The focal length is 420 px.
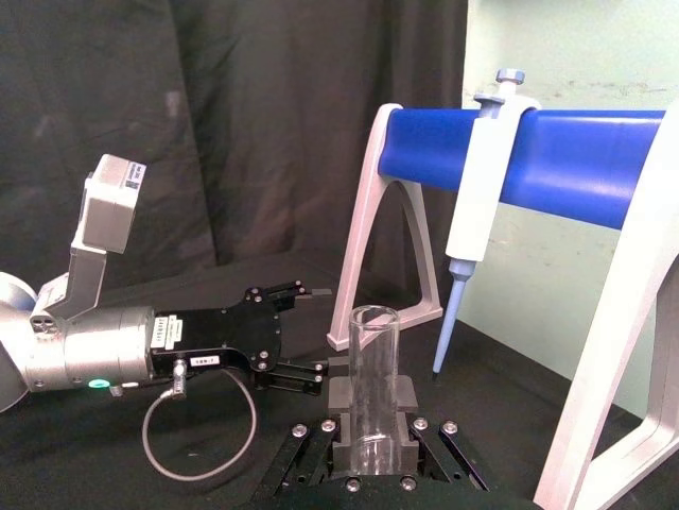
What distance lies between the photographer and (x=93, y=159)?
2.024ft

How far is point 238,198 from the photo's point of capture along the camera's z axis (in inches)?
30.07

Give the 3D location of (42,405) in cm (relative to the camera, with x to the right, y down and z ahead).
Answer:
(-29.9, 15.1, 41.8)

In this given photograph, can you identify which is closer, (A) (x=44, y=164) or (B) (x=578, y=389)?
(B) (x=578, y=389)

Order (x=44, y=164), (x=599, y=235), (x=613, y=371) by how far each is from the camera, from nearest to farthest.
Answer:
1. (x=613, y=371)
2. (x=44, y=164)
3. (x=599, y=235)

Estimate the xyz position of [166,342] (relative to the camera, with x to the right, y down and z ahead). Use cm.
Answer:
(-12.8, 6.4, 30.8)

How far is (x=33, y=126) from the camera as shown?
1.871 feet

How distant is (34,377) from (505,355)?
44.4cm

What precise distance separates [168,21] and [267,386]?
1.817 ft

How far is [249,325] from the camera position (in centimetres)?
33.4

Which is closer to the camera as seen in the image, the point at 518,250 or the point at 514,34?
the point at 514,34

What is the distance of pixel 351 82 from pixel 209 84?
0.26m

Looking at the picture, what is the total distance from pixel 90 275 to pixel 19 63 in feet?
1.54

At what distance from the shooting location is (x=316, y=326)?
0.56 metres

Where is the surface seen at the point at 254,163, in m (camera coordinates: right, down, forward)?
(-0.153, -0.167, 0.754)

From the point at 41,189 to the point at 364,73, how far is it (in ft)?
1.84

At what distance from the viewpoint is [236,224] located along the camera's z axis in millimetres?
778

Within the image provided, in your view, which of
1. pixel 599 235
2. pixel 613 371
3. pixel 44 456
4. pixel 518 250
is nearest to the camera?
pixel 613 371

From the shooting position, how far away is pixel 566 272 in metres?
0.74

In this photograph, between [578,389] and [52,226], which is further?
[52,226]

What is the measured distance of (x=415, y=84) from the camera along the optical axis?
2.610 feet

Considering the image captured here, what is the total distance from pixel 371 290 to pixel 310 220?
247 mm

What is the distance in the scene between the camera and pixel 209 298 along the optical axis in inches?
25.72
